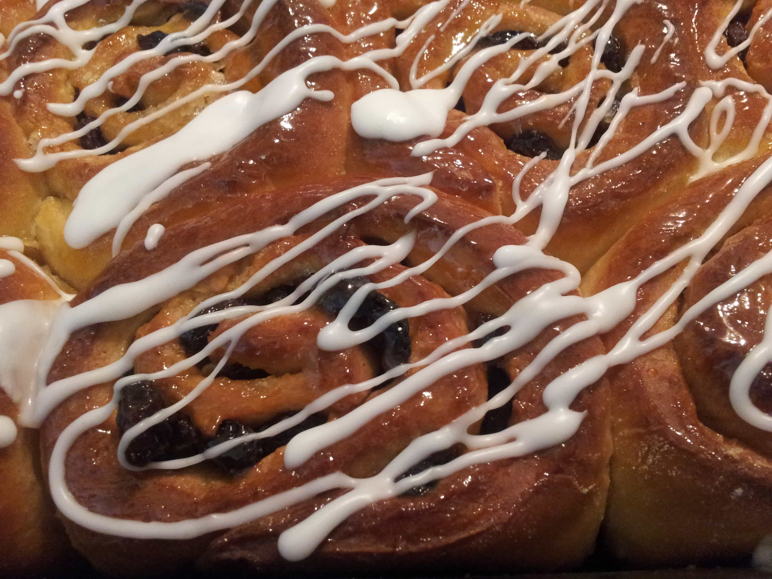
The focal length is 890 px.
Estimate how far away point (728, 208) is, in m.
0.140
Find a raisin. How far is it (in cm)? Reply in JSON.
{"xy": [255, 446], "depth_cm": 12.8}
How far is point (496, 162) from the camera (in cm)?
14.8
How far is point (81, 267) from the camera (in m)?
0.148
